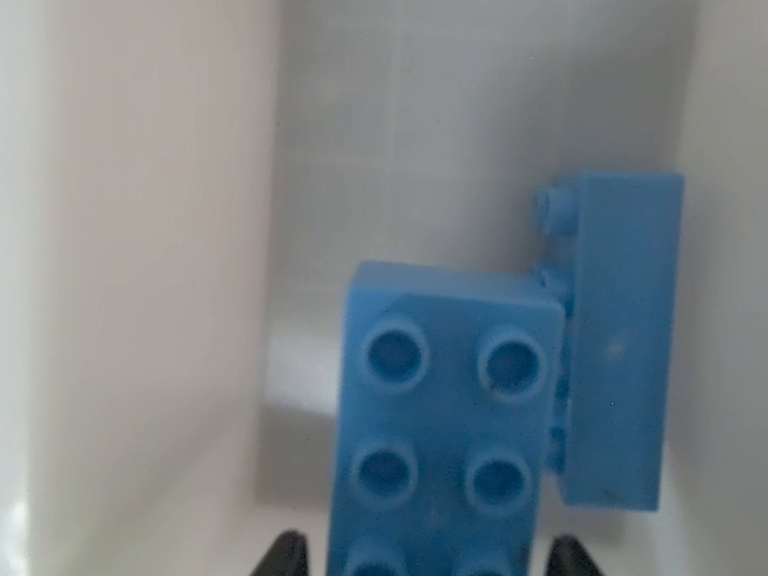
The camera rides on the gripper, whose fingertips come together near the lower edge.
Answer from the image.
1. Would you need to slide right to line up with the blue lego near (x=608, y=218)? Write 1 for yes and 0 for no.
1
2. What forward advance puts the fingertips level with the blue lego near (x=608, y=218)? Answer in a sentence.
Measured along the approach axis, the fingertips are short of the blue lego near (x=608, y=218) by 2.9cm.
